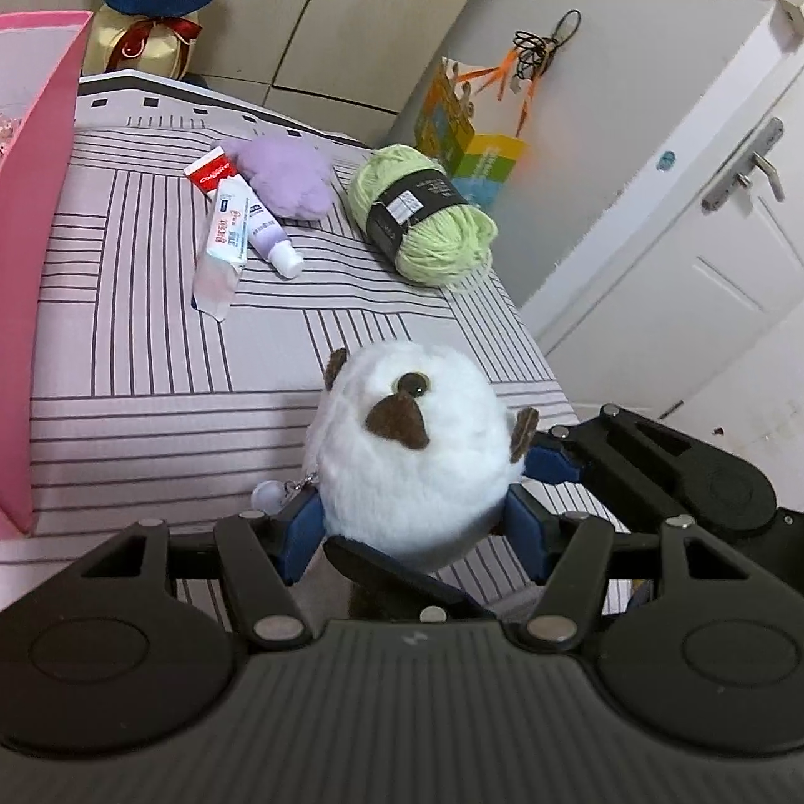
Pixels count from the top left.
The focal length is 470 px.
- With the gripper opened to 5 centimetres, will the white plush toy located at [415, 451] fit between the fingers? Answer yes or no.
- No
